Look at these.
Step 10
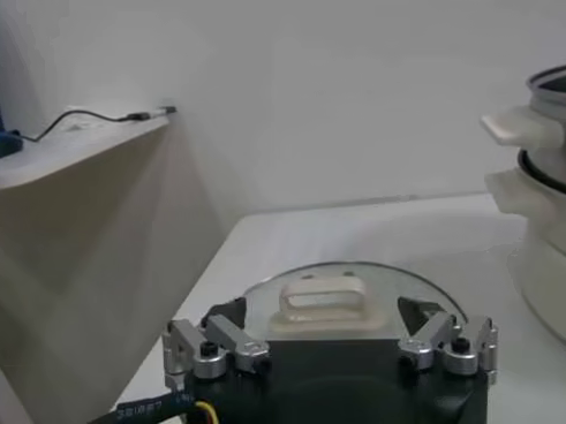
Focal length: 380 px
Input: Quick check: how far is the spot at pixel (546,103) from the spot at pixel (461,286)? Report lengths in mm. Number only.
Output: 221
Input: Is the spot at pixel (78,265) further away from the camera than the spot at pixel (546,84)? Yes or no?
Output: Yes.
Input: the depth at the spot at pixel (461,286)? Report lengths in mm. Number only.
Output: 422
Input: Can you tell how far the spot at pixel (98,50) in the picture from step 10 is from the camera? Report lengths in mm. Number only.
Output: 672
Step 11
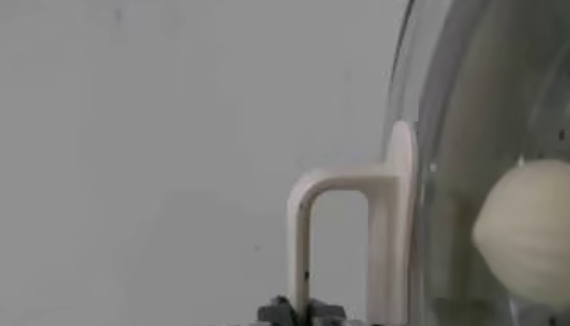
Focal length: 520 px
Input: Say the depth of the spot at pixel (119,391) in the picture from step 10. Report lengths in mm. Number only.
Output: 1015
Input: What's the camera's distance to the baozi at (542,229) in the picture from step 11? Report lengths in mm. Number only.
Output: 258
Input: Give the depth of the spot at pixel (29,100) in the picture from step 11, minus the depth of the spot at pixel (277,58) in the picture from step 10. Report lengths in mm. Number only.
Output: -108
